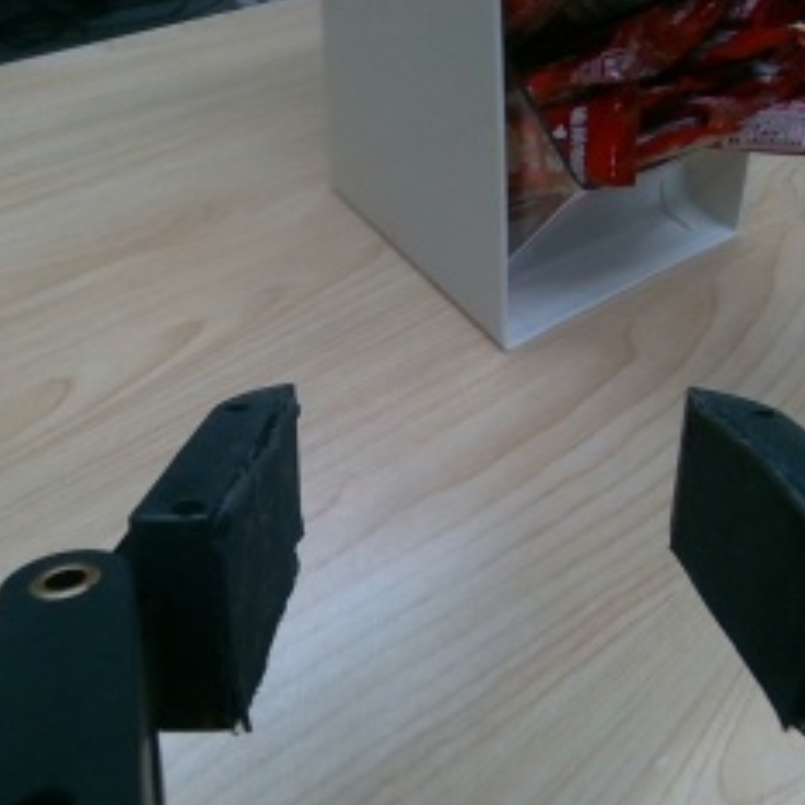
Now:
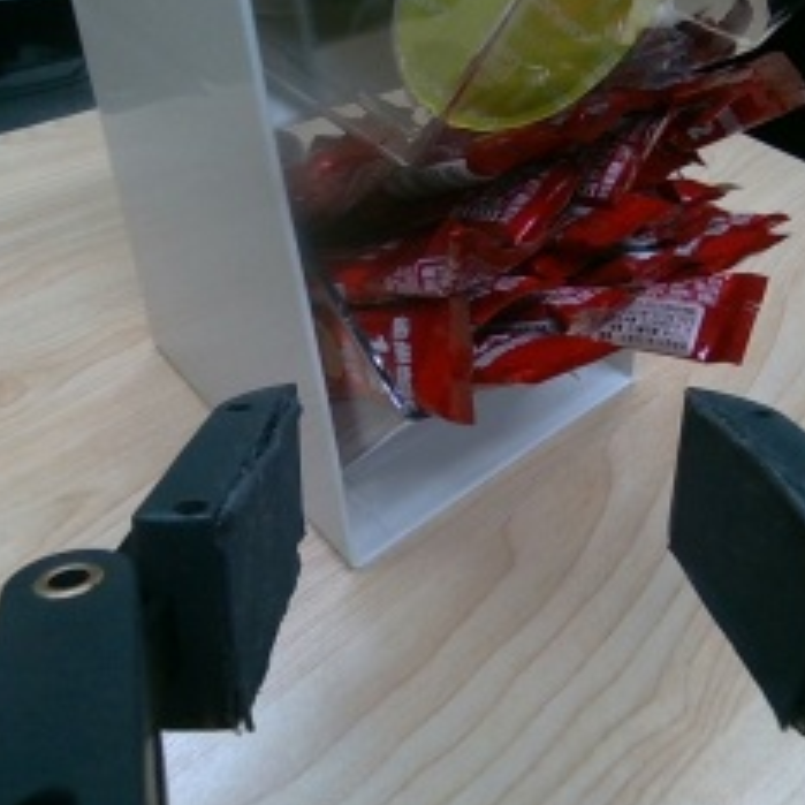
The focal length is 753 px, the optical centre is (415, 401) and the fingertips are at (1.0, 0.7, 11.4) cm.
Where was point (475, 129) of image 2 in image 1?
out of view
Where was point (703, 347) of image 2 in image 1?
out of view
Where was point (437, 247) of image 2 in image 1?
[618, 41]
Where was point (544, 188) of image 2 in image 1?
[699, 5]
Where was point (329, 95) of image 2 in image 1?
out of view
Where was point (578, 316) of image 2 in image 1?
[717, 114]
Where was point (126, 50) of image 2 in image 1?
out of view
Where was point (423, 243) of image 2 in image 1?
[604, 44]
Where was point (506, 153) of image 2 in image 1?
out of view
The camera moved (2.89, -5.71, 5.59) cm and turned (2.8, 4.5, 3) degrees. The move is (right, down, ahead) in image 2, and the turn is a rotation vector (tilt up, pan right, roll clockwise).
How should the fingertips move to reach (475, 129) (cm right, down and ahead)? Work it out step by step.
In image 1: out of view, so can't triangulate
Depth by eye ≈ 14.3 cm
Right of the camera = (x - centre x) × depth / focal length = (475 - 415) × 14.3 / 753 = 1.1 cm
Down from the camera = (y - centre y) × depth / focal length = (129 - 401) × 14.3 / 753 = -5.2 cm
Offset = (right, down, depth) - fingertips = (1.1, -5.2, 14.3) - (1.0, 0.7, 11.4) = (0.1, -5.9, 2.9) cm
Would closing now pinch that exact spot? no
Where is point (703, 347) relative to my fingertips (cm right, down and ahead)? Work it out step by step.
In image 1: out of view, so can't triangulate
Depth by eye ≈ 17.3 cm
Right of the camera = (x - centre x) × depth / focal length = (703 - 415) × 17.3 / 753 = 6.6 cm
Down from the camera = (y - centre y) × depth / focal length = (347 - 401) × 17.3 / 753 = -1.2 cm
Offset = (right, down, depth) - fingertips = (6.6, -1.2, 17.3) - (1.0, 0.7, 11.4) = (5.6, -1.9, 5.9) cm
Would closing now pinch that exact spot? no
